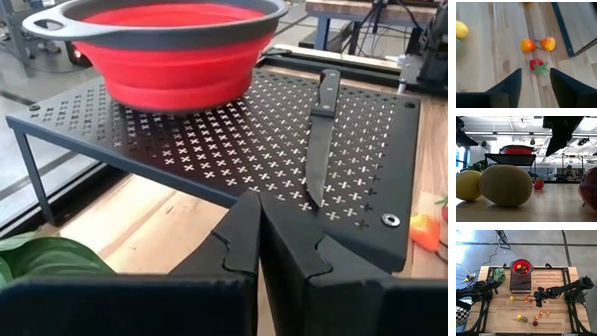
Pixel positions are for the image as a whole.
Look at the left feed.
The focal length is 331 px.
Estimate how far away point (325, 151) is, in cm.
23.3
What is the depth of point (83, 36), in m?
0.202
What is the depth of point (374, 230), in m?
0.175
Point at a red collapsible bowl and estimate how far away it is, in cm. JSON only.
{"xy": [158, 36], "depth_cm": 21.0}
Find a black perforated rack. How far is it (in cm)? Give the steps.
Location: (204, 144)
Edge pixels: (9, 125), (412, 183)
Span in the image = sqrt((412 - 9)^2 + (183 - 125)^2) = 407 px
True span: about 32.1 cm
Distance from the camera = focal length * true span / span in the image = 331 * 32.1 / 407 = 26.1 cm
